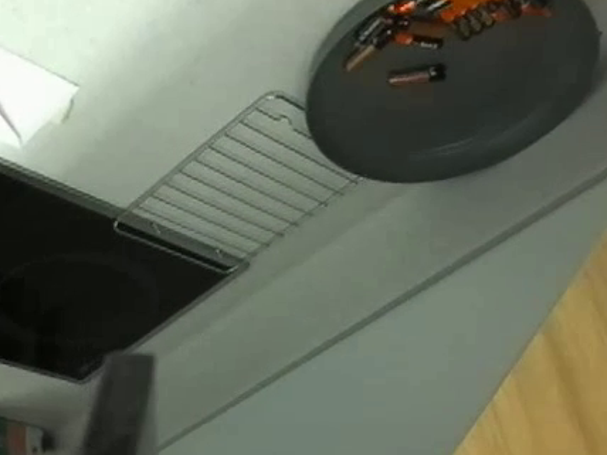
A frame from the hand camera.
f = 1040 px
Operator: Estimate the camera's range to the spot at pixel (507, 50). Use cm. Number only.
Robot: 94
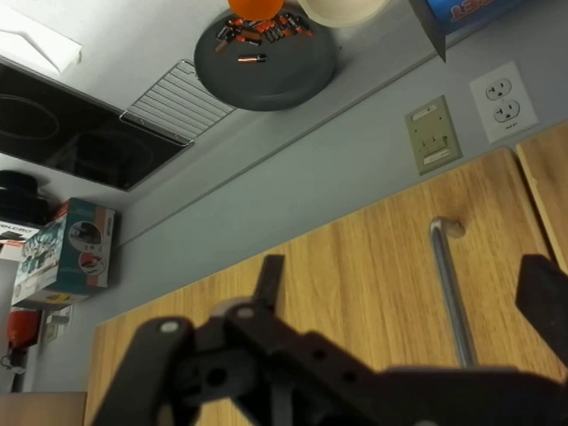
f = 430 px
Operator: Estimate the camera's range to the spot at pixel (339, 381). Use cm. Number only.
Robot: 8
